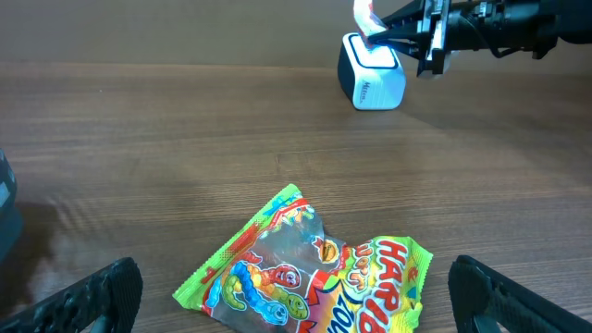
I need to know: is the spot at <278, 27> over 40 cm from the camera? Yes
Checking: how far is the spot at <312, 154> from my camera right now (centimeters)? 39.0 cm
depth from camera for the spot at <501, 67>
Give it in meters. 0.694 m
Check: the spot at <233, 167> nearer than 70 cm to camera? Yes
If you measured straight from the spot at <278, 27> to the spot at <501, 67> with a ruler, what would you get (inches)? 20.9 in
